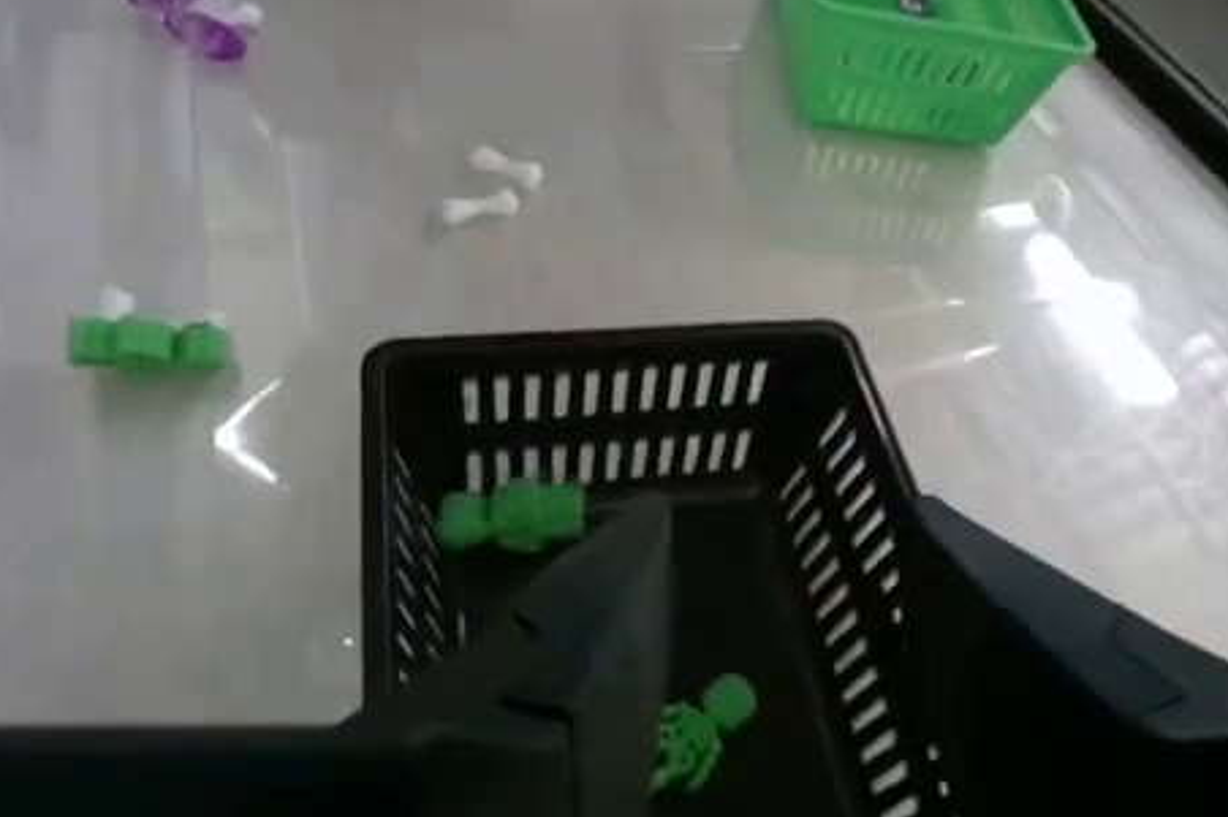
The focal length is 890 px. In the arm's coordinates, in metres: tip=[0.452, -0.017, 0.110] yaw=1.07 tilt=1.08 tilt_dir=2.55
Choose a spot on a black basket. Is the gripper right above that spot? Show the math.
Black basket: at (645, 457)
Spot straight below the gripper: (687, 801)
Error right in the picture ≈ -0.016 m
Error up in the picture ≈ 0.079 m
Picture right, in the arm's axes = (cos(yaw), sin(yaw)) = (cos(1.07), sin(1.07)) = (0.480, 0.877)
Picture up, in the arm's axes = (-sin(yaw), cos(yaw)) = (-0.877, 0.480)
Move = error right × picture right + error up × picture up = -0.016 × (0.480, 0.877) + 0.079 × (-0.877, 0.480) = (-0.077, 0.024) m
Target = tip + move = (0.452, -0.017) + (-0.077, 0.024) = (0.375, 0.007) m
Distance to move = √((-0.077)² + 0.024²) = 0.081 m
Lined up (within 0.02 m)? 0.081 ≥ 0.02, so no
